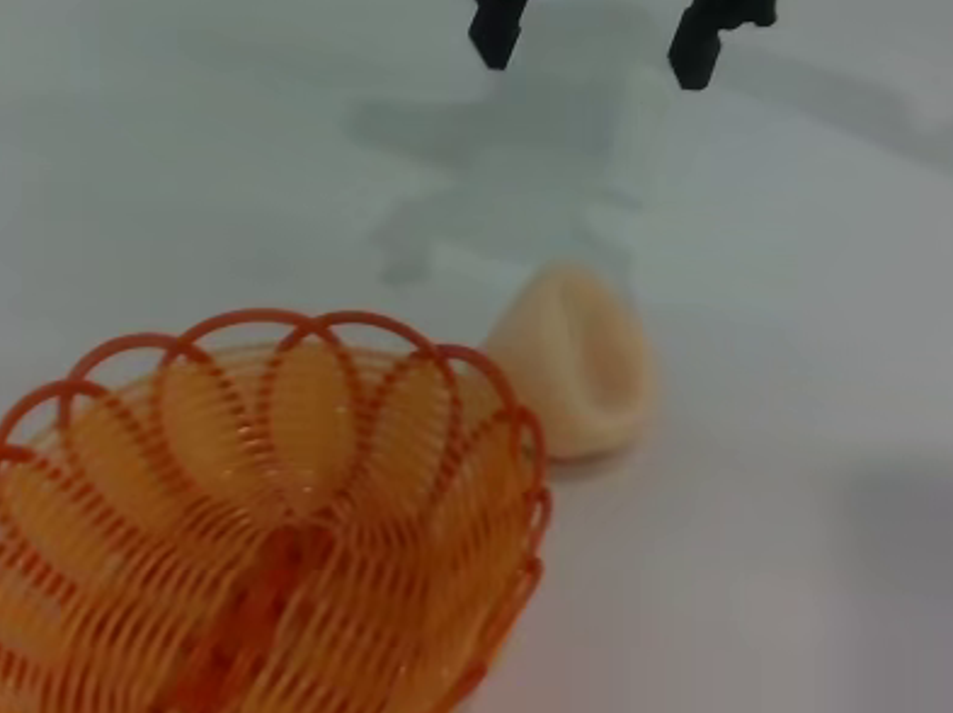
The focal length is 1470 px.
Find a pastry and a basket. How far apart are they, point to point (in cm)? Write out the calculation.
Pastry: pixel (575, 357), depth ≈ 41.7 cm
Basket: pixel (226, 529), depth ≈ 37.3 cm
Offset in the image plane ≈ 10.3 cm
Depth offset = 41.7 - 37.3 = 4.4 cm
Distance = √(offset in the image plane² + depth offset²) = √(10.3² + 4.4²) = 11.2 cm
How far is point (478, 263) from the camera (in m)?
0.533
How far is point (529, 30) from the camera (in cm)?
74.6
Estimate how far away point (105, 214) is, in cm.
55.5
